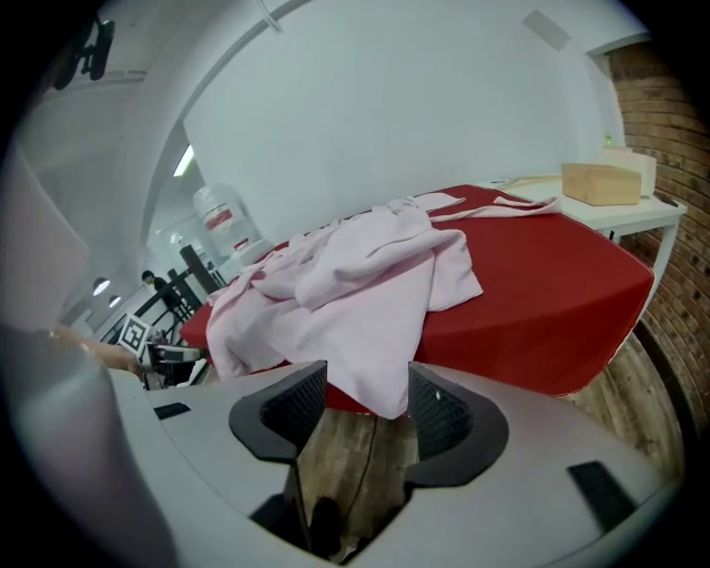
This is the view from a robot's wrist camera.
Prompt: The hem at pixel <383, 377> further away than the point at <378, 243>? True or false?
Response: false

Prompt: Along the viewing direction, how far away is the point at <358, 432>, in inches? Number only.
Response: 25.5

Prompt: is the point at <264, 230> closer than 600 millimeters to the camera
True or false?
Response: false

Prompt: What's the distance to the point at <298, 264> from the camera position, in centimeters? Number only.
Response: 41.1

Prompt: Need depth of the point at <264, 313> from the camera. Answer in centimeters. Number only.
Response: 23.6

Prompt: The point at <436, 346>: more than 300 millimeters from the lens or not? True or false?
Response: false

